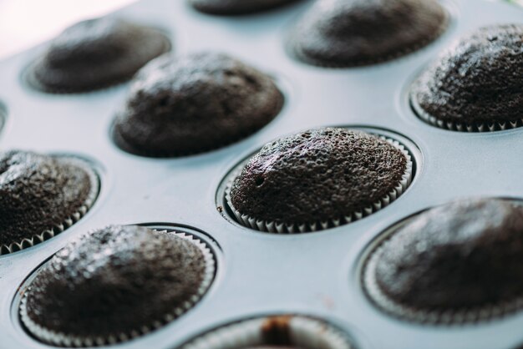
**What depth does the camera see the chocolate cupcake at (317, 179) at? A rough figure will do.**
365 mm

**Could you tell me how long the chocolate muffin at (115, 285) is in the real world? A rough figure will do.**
66 mm

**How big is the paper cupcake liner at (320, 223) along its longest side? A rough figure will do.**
63 mm

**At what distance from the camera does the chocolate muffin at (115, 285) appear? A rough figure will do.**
334 mm

